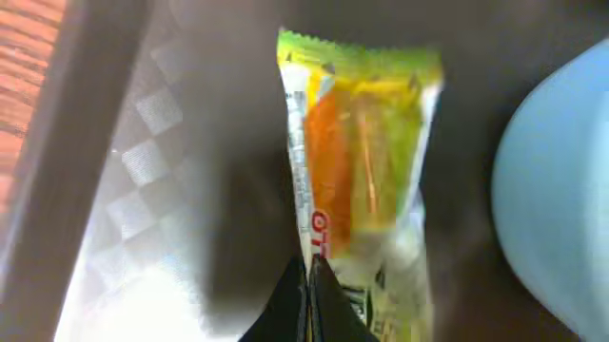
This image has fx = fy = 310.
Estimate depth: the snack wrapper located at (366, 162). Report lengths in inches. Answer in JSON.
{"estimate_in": 4.1}
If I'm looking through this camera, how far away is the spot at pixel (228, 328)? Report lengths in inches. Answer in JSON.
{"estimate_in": 4.1}
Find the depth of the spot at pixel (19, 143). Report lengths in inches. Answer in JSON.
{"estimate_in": 3.9}
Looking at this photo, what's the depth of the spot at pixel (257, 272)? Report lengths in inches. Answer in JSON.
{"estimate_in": 4.2}
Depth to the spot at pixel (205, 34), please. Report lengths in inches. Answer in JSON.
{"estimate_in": 4.1}
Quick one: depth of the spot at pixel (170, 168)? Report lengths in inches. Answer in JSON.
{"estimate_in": 4.1}
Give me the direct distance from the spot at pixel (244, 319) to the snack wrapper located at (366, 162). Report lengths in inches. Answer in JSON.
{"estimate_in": 2.7}
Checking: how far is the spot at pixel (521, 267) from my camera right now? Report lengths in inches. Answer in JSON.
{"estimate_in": 3.9}
